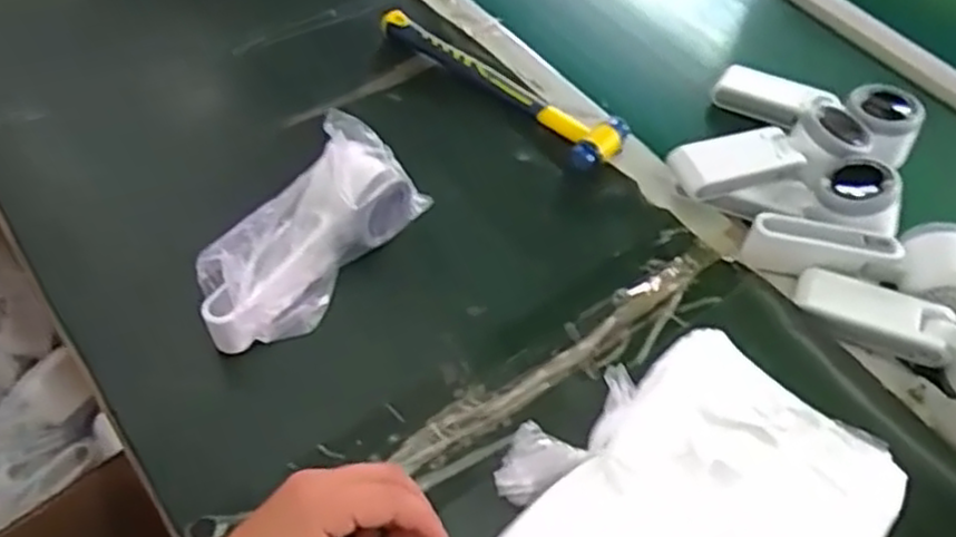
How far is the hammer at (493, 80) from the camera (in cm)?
68.3
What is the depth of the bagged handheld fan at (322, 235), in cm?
53.8
